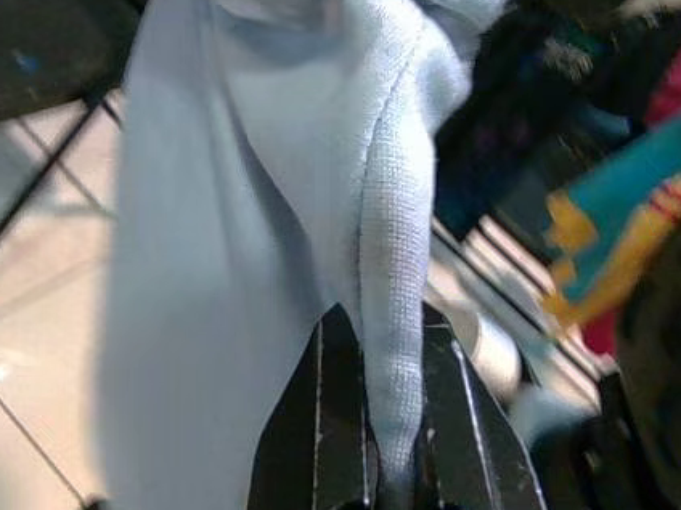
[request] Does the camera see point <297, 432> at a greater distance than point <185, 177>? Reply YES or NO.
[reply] NO
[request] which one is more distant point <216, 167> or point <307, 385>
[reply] point <216, 167>
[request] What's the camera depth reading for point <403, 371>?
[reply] approximately 7.4 centimetres
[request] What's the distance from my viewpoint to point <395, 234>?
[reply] approximately 7.5 centimetres
